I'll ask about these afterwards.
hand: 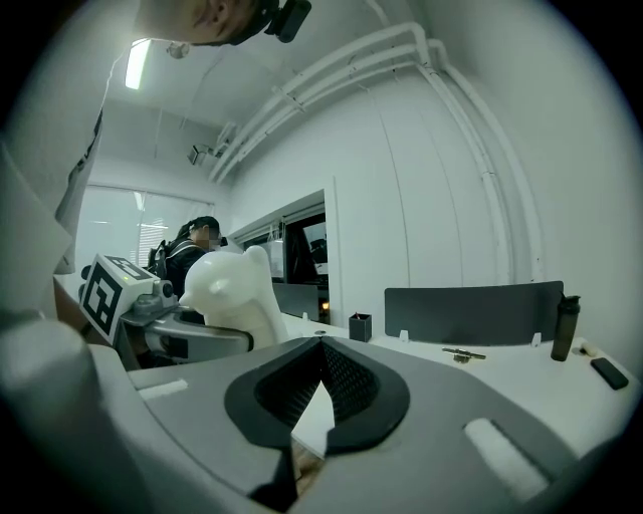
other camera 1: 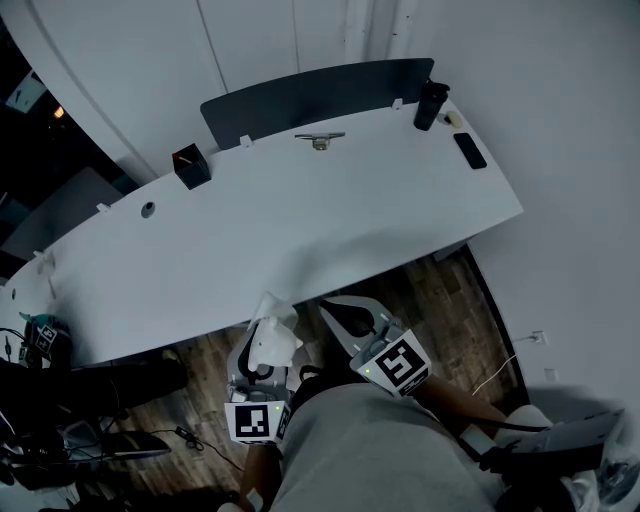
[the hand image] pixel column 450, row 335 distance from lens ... 466 millimetres
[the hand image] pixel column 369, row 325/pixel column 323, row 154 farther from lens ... pixel column 323, row 154
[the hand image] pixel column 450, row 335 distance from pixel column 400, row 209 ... 716 millimetres
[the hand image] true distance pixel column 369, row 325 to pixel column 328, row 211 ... 846 millimetres
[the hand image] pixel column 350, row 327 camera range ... 668 millimetres
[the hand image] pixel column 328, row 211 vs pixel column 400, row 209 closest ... pixel column 400, row 209
